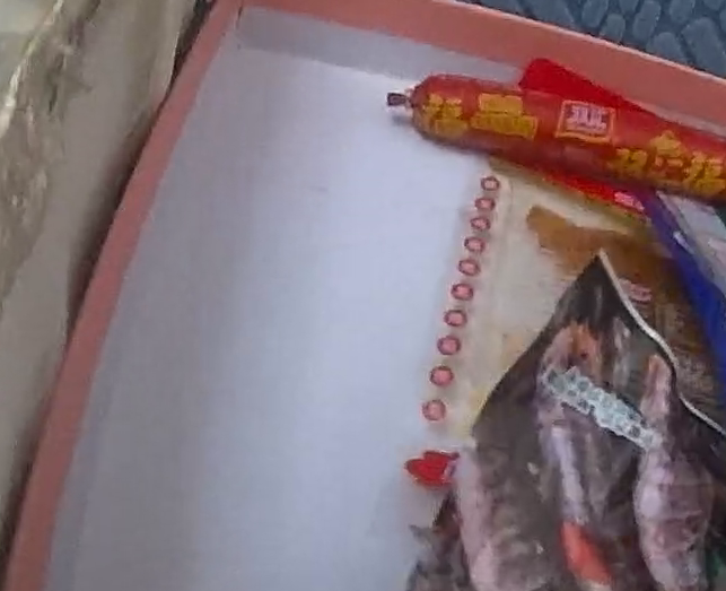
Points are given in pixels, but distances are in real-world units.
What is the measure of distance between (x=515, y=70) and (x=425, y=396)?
0.394ft

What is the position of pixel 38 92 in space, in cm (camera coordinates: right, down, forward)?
(-4.7, -3.0, 11.4)

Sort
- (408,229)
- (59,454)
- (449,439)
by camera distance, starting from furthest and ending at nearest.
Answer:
(408,229) → (449,439) → (59,454)

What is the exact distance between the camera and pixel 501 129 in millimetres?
241

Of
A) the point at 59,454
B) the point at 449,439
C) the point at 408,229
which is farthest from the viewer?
the point at 408,229

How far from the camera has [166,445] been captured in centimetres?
18.1

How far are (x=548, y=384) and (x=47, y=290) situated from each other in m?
0.094

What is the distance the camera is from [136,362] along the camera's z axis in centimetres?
19.0

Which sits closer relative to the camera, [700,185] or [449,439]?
[449,439]

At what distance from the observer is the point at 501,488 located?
148 mm

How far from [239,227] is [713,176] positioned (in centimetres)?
14.4

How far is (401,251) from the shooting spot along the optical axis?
22.1 centimetres

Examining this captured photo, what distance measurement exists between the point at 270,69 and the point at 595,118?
3.86 inches

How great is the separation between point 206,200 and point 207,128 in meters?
0.025

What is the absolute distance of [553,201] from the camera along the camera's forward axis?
0.239 metres

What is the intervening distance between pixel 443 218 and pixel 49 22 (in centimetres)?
13.7

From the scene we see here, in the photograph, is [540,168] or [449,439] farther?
[540,168]

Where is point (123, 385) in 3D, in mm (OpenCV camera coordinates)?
(-55, 18, 187)

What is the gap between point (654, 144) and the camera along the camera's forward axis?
246 mm

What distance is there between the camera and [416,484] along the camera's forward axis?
7.25 inches

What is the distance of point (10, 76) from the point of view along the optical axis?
10.4 cm

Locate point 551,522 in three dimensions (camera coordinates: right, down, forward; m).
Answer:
(0.033, 0.040, 0.145)

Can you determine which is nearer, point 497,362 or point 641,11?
point 497,362
